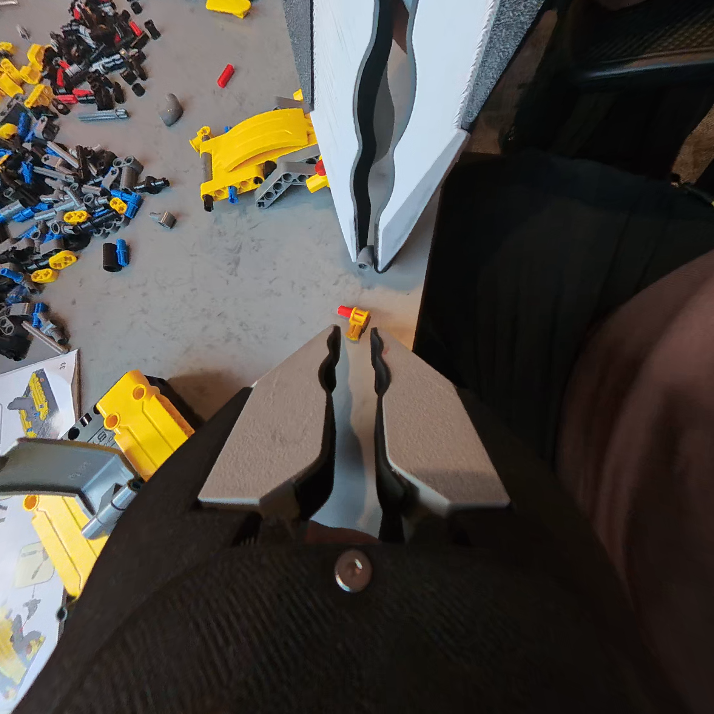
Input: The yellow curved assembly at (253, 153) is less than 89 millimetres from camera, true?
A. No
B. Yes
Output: A
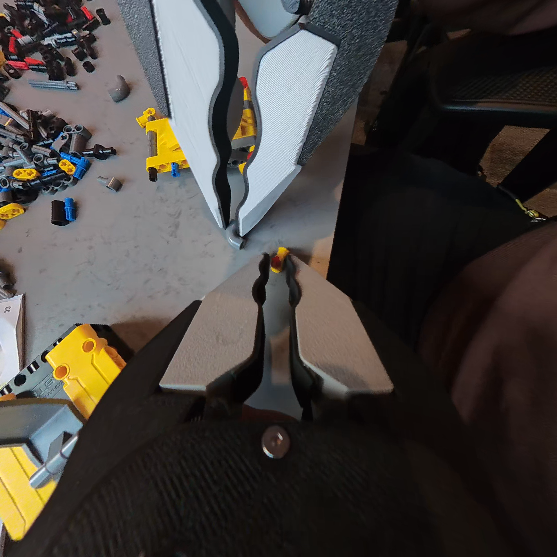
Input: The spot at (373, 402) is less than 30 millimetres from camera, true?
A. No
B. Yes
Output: A
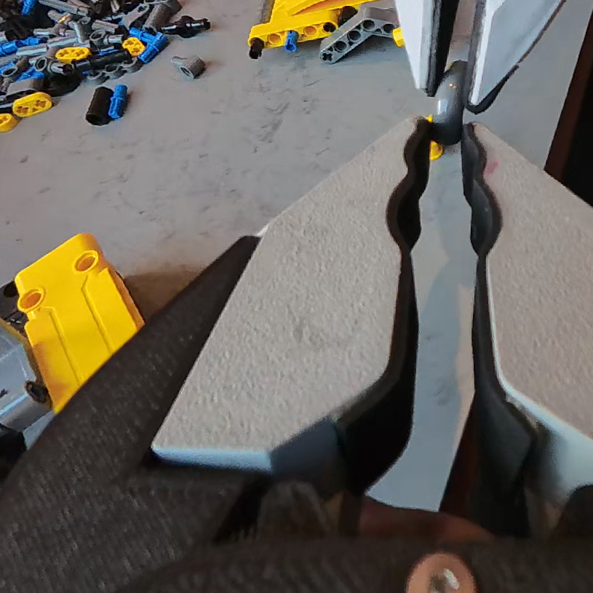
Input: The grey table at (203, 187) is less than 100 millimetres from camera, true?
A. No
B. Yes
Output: A
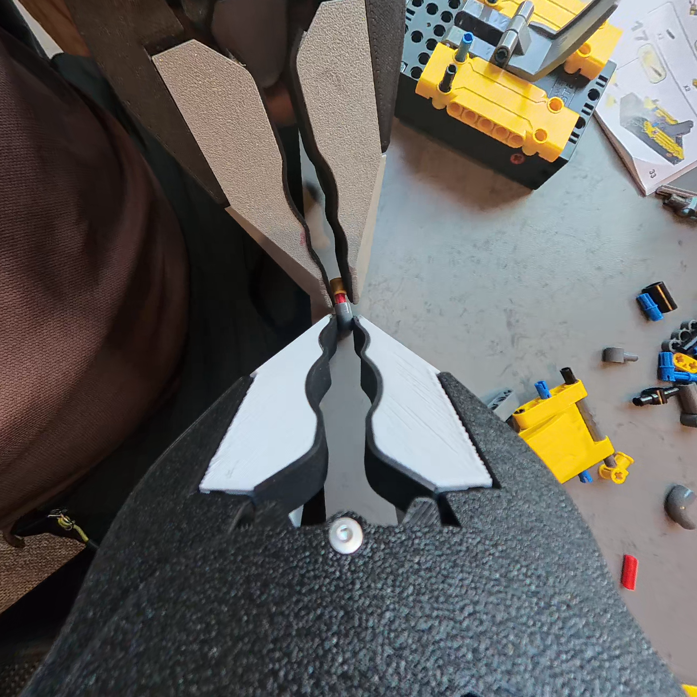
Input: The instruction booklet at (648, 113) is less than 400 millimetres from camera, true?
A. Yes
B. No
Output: A
